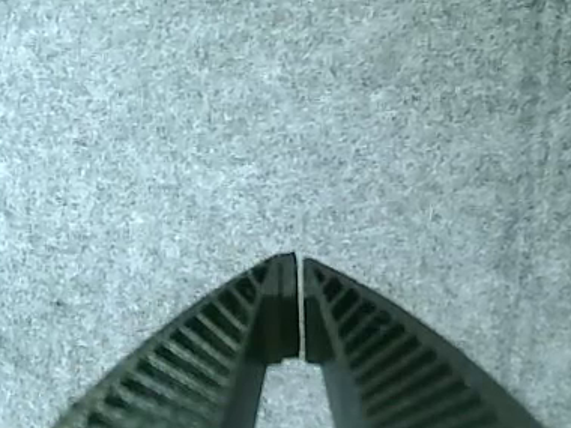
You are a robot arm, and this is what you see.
depth at the spot at (254, 14) (inches)	11.7
depth at the spot at (0, 177) (inches)	14.7
depth at the spot at (409, 302) (inches)	10.6
depth at the spot at (493, 36) (inches)	9.7
